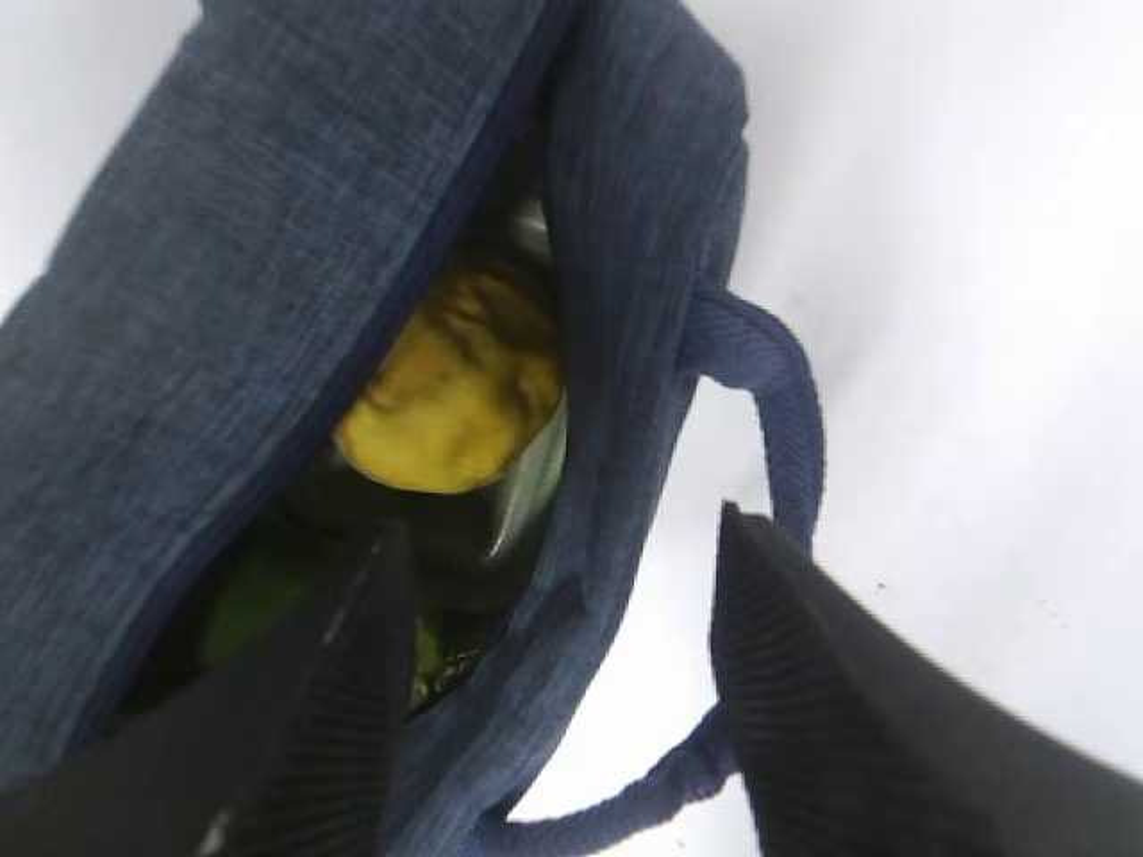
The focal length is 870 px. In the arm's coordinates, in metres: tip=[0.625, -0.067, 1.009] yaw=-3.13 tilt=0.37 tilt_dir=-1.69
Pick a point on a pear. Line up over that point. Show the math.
Pear: pixel (456, 402)
Spot straight below the gripper: (528, 431)
Error right in the picture ≈ -0.020 m
Error up in the picture ≈ 0.019 m
Picture right, in the arm's axes = (cos(yaw), sin(yaw)) = (cos(-3.13), sin(-3.13)) = (-1.000, -0.012)
Picture up, in the arm's axes = (-sin(yaw), cos(yaw)) = (0.012, -1.000)
Move = error right × picture right + error up × picture up = -0.020 × (-1.000, -0.012) + 0.019 × (0.012, -1.000) = (0.020, -0.019) m
New position = tip + move = (0.625, -0.067) + (0.020, -0.019) = (0.645, -0.086) m
Length of the move = √(0.020² + (-0.019)²) = 0.028 m
Lined up already (within 0.02 m)? 0.028 ≥ 0.02, so no
